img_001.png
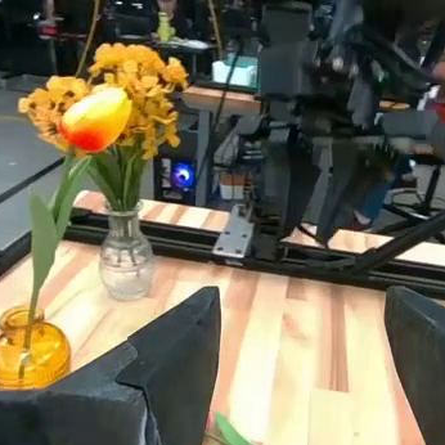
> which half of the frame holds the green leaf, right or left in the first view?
left
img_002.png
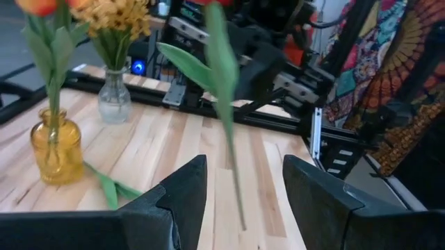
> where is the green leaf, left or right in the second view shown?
left
